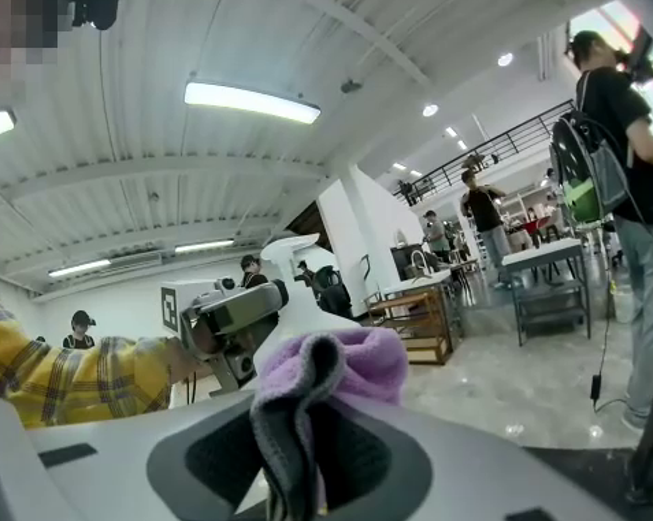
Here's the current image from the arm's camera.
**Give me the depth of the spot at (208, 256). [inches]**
166.7 inches

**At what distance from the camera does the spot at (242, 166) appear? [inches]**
93.5 inches

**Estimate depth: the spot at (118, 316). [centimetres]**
292.0 centimetres

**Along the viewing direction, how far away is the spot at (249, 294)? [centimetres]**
15.9 centimetres

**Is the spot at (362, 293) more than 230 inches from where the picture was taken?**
nope

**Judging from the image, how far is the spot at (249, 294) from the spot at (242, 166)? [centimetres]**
270.4 centimetres

